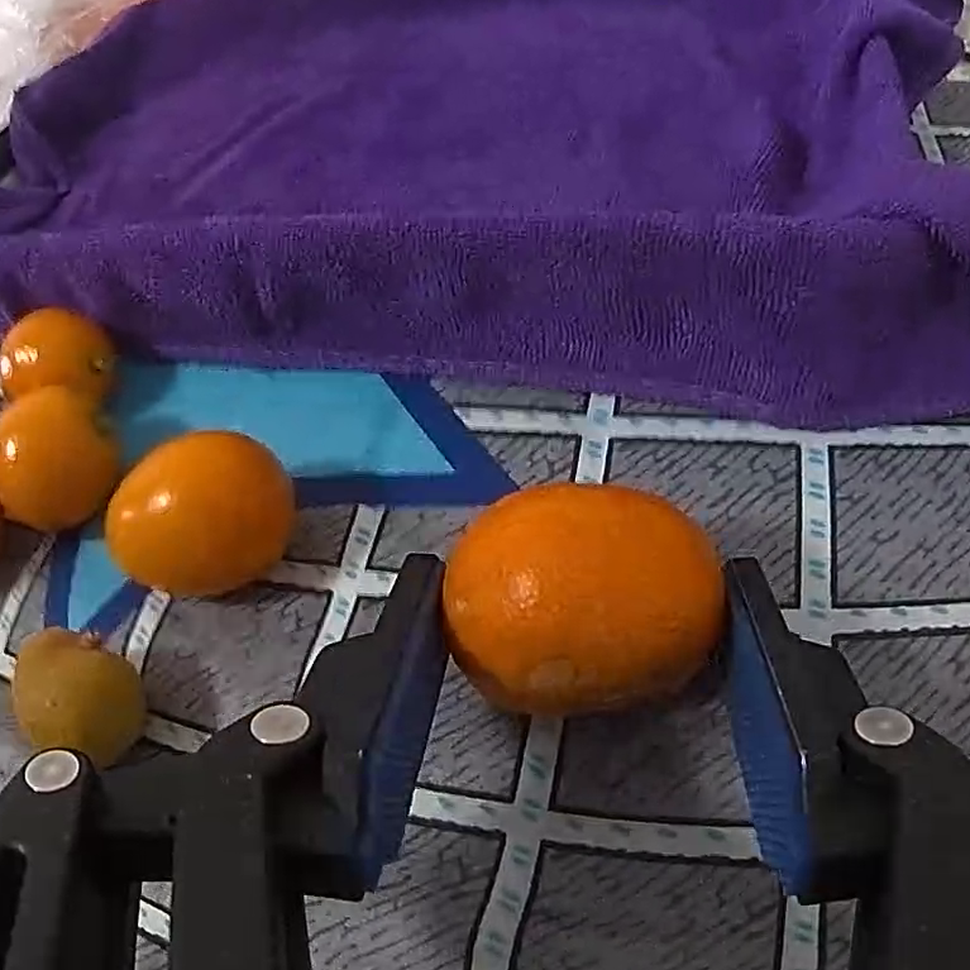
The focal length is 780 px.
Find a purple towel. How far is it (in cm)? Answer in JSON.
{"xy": [569, 156], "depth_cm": 21.2}
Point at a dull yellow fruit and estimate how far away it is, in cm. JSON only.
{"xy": [77, 698], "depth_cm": 10.6}
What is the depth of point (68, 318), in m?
0.167
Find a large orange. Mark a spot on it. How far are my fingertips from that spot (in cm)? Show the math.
Where the fingertips would meet: at (588, 595), depth ≈ 12.9 cm
Large orange: at (577, 595), depth ≈ 9.6 cm
Ahead = object depth - fingertip depth = 9.6 - 12.9 = -3.3 cm
Right of the fingertips ≈ -0.2 cm
Down from the fingertips ≈ -0.9 cm
Total distance = √(ahead² + right² + down²) = √((-3.3)² + (-0.2)² + (-0.9)²) = 3.4 cm
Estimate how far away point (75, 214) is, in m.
0.240
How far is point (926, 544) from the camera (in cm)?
12.6
